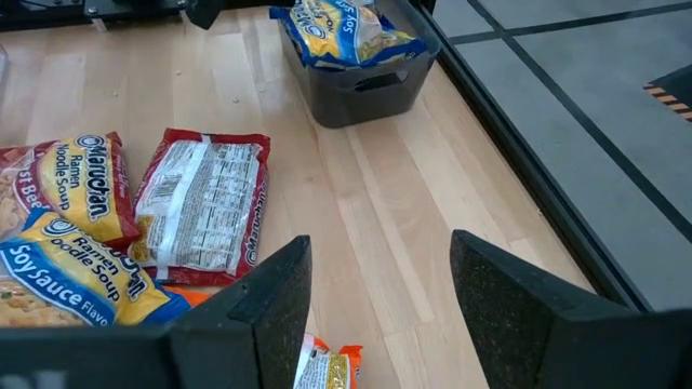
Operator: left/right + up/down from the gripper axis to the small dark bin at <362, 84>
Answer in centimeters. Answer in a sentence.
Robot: The sideways and vertical offset from the gripper's axis to the small dark bin at <362, 84> is 0.5 centimeters right and 3.4 centimeters up.
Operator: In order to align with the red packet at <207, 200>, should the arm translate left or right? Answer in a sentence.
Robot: Relative to my fingers, the red packet at <207, 200> is on my left.
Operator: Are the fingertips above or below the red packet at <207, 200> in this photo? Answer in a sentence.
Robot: The fingertips appear below the red packet at <207, 200> in the photo.
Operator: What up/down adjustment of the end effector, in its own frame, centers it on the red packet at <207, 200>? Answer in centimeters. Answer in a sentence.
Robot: In the tool frame, the vertical correction needed to align with the red packet at <207, 200> is 5.5 centimeters down.
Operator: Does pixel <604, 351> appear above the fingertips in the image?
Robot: No.
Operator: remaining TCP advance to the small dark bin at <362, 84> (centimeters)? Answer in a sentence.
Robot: Along the gripper's pointing direction, the small dark bin at <362, 84> lies ahead of the fingertips by 26.1 centimeters.
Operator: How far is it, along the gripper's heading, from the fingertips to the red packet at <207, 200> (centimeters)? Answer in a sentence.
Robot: The along-axis distance from the fingertips to the red packet at <207, 200> works out to 17.8 centimeters.
